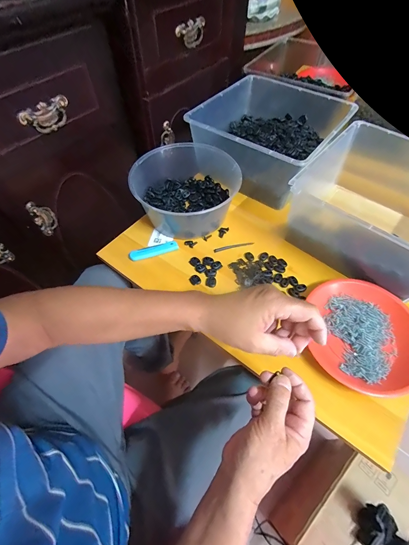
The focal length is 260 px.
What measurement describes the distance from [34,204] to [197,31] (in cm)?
50.4

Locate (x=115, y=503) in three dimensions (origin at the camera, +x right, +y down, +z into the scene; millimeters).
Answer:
(-116, 301, 338)

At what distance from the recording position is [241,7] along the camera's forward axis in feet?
2.051

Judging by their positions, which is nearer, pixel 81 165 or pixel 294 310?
pixel 294 310

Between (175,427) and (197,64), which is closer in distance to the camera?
(175,427)

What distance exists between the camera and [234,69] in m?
0.726

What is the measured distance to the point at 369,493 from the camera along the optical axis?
541mm

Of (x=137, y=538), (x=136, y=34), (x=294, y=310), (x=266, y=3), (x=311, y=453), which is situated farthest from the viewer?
(x=266, y=3)

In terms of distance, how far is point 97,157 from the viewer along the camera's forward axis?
58.6cm

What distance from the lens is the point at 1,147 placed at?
428 mm

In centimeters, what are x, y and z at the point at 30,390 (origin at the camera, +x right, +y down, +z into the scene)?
(-29.8, 20.3, 44.5)

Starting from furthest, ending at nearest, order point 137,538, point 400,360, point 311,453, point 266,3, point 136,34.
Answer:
1. point 266,3
2. point 311,453
3. point 136,34
4. point 400,360
5. point 137,538

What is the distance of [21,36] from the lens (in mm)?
365

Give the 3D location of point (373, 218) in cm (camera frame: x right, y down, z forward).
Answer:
(39.4, -12.5, 61.2)

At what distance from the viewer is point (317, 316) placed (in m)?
0.279

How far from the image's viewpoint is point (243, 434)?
0.937 ft

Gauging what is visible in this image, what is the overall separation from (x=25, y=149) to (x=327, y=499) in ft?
2.911

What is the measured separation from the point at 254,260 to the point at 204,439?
330 millimetres

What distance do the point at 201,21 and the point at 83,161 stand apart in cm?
39.4

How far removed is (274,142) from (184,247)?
348mm

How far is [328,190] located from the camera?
641 millimetres

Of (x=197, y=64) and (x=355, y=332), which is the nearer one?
(x=355, y=332)
